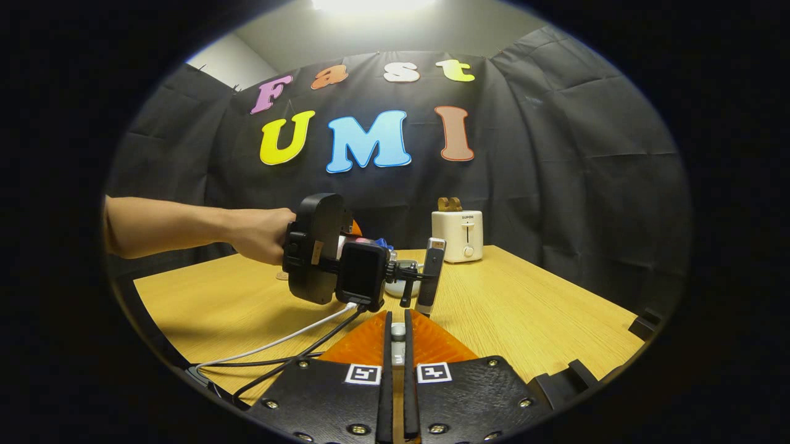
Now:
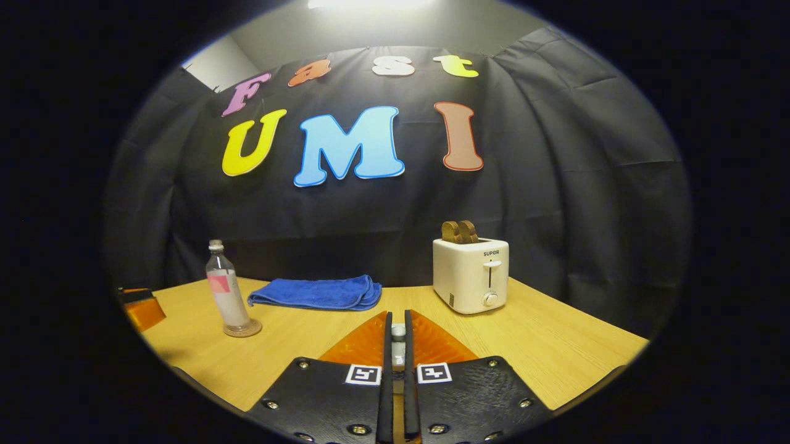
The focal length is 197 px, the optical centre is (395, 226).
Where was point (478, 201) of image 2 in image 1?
[468, 184]
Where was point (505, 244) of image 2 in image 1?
[479, 212]
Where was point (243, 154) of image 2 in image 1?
[279, 147]
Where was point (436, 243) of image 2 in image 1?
[433, 214]
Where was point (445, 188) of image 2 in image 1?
[443, 174]
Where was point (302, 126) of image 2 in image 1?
[330, 125]
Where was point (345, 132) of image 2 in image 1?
[366, 131]
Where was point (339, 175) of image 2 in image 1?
[362, 164]
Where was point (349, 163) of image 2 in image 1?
[370, 155]
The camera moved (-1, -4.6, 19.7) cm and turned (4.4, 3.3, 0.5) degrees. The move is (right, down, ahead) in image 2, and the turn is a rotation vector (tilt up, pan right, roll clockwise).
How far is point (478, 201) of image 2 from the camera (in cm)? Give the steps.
Same point in image 1: (468, 184)
Lens distortion: too large to triangulate
Estimated depth ≈ 58.7 cm
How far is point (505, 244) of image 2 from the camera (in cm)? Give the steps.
Same point in image 1: (479, 212)
Lens distortion: too large to triangulate
Estimated depth ≈ 34.7 cm
